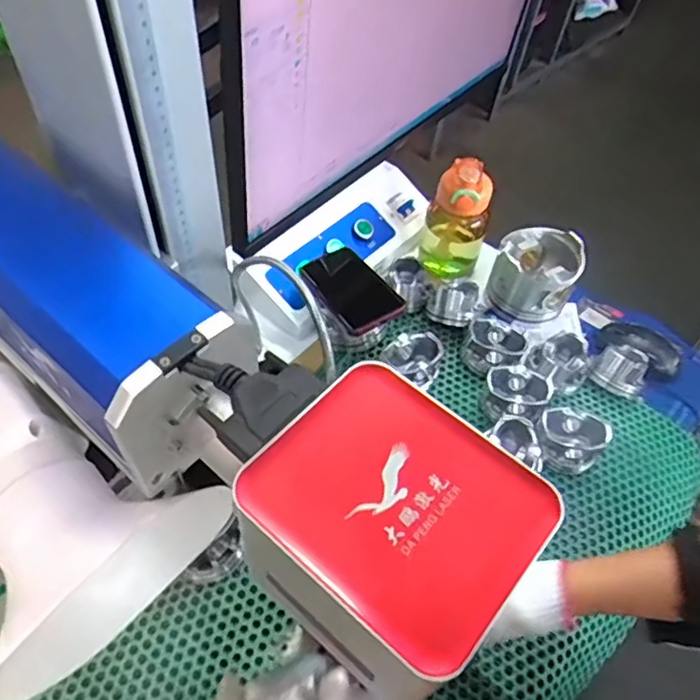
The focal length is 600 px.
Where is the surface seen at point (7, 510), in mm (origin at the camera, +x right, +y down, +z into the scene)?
(-219, 102, 383)

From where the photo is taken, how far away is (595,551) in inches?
25.55

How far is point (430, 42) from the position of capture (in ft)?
3.154

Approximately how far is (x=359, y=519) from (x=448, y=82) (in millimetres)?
960

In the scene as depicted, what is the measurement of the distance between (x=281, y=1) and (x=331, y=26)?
73.5 cm

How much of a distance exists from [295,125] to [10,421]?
0.317m

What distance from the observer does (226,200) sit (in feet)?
1.632

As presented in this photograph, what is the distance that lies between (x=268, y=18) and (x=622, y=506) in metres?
0.612

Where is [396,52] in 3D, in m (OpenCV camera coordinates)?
(0.079, -0.509, 1.028)

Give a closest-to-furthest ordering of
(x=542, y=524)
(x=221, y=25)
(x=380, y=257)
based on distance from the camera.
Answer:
(x=542, y=524), (x=221, y=25), (x=380, y=257)

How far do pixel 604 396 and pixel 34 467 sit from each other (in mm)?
650

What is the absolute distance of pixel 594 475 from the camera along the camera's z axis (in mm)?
697

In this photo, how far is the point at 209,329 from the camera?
33.6cm

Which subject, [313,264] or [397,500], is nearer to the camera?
[397,500]

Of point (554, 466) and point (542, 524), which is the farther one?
point (554, 466)

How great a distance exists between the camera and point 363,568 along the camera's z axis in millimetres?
239

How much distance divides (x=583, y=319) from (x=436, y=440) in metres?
0.692

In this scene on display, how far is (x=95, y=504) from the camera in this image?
38.4 cm

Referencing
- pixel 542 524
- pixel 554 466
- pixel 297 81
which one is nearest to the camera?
pixel 542 524

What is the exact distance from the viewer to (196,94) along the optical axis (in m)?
0.416

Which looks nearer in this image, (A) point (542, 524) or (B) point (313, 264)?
(A) point (542, 524)

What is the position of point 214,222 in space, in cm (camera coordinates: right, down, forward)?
(-11.5, -10.7, 50.6)

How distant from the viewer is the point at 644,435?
2.438ft
